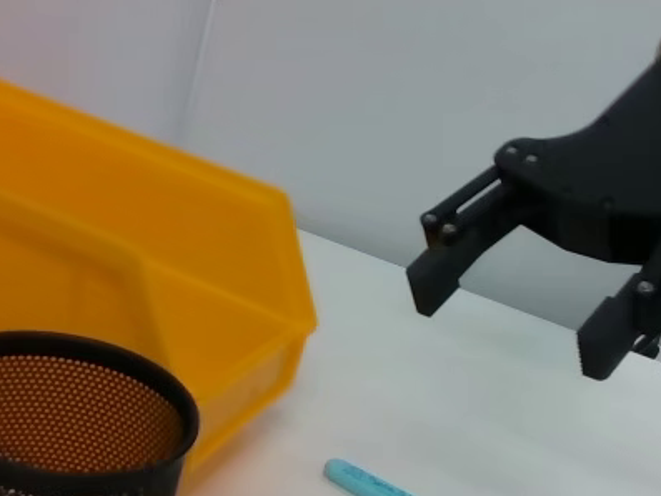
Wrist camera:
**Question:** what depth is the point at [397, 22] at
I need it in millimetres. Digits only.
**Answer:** 800

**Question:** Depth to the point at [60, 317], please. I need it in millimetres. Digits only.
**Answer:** 407

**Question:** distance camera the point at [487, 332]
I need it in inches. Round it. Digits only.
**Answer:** 29

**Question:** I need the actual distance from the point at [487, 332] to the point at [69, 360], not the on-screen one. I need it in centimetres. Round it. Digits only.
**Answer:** 44

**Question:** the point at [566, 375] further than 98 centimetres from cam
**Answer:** Nope

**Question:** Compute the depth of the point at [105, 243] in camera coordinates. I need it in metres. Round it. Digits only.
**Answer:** 0.39

